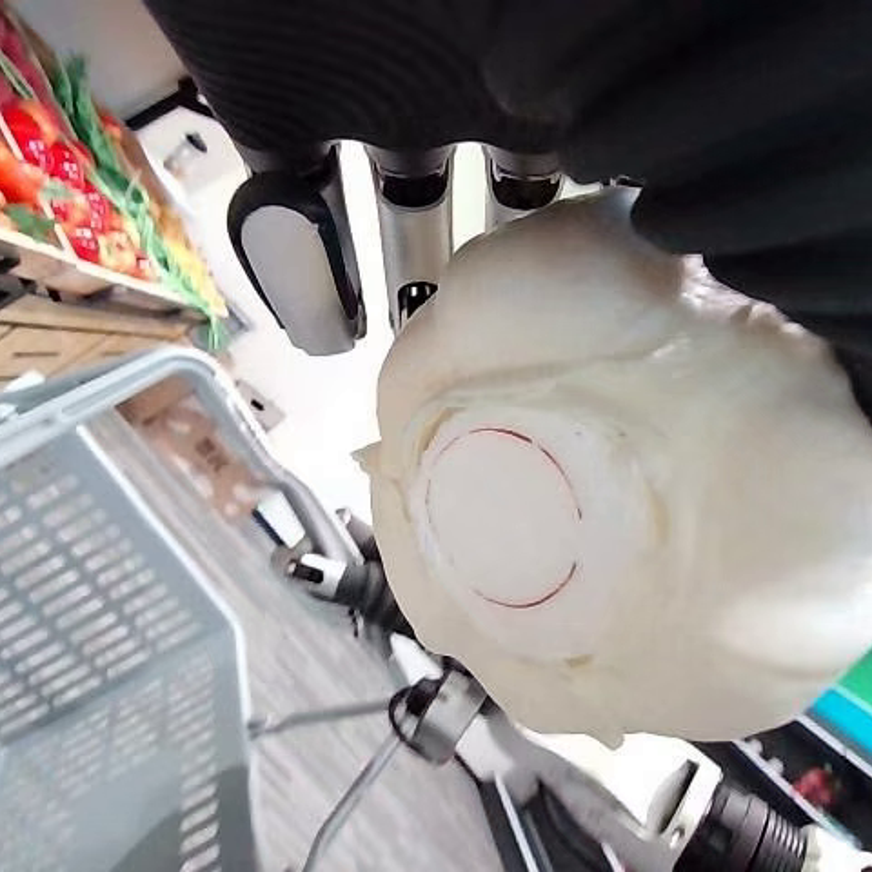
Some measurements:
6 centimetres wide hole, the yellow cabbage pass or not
nope
